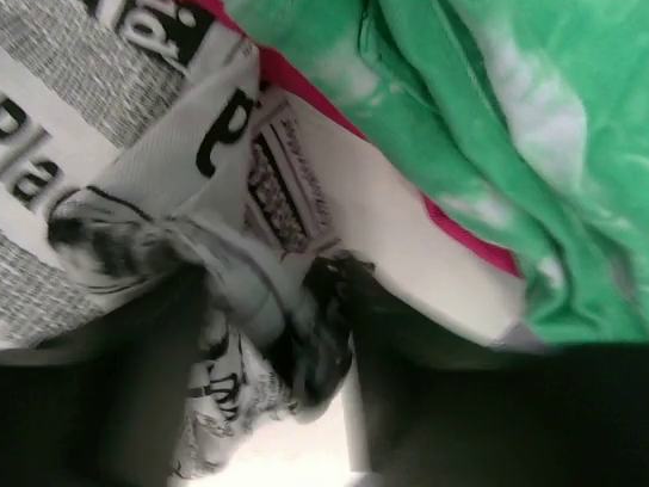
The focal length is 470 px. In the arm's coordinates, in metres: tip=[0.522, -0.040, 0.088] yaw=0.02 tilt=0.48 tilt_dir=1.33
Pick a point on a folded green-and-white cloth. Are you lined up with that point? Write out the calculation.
Folded green-and-white cloth: pixel (486, 94)
Where the gripper would land: (276, 259)
Offset right in the picture ≈ 0.055 m
Offset up in the picture ≈ 0.054 m
Picture right, in the arm's axes = (cos(yaw), sin(yaw)) = (cos(0.02), sin(0.02)) = (1.000, 0.020)
Picture up, in the arm's axes = (-sin(yaw), cos(yaw)) = (-0.020, 1.000)
Move = offset right × picture right + offset up × picture up = 0.055 × (1.000, 0.020) + 0.054 × (-0.020, 1.000) = (0.054, 0.055) m
Goal = tip + move = (0.522, -0.040) + (0.054, 0.055) = (0.576, 0.015) m
Length of the move = √(0.054² + 0.055²) = 0.077 m
Lined up (within 0.02 m)? 0.077 ≥ 0.02, so no
